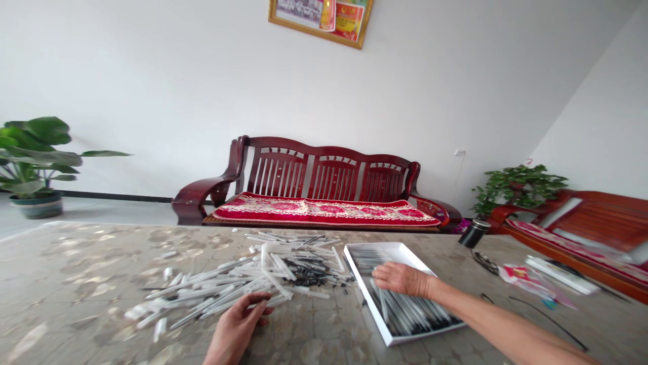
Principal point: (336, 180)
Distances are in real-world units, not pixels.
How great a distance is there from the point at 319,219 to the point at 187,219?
0.692 meters

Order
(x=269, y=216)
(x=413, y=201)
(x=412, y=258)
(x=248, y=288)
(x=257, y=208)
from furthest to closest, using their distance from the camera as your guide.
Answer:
(x=413, y=201)
(x=257, y=208)
(x=269, y=216)
(x=412, y=258)
(x=248, y=288)

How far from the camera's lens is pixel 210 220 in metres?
0.862

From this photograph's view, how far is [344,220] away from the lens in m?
1.043

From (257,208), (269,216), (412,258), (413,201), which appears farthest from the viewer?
(413,201)

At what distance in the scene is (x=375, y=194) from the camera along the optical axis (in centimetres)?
159.4

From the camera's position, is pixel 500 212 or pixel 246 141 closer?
pixel 246 141

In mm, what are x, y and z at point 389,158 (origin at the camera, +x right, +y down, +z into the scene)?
(532, -291, 1592)

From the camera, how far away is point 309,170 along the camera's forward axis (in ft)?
4.676

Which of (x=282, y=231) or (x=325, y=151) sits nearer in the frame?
(x=282, y=231)

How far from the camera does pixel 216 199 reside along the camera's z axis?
40.04 inches

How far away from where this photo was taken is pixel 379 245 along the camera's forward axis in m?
0.633

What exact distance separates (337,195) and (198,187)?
100.0 centimetres

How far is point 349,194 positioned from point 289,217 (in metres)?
0.701

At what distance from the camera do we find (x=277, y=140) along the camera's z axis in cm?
131.8

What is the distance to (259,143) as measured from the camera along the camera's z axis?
130.3cm

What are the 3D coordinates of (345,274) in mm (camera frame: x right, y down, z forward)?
(26, 377, 479)

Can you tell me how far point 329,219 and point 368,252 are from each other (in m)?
0.461

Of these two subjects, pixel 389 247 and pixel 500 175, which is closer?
pixel 389 247

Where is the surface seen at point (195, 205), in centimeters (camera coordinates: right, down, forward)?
(-71.1, 16.9, 80.3)

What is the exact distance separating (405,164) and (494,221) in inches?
51.90

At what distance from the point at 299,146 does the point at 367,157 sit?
639 mm

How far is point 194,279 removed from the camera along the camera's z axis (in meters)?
0.387
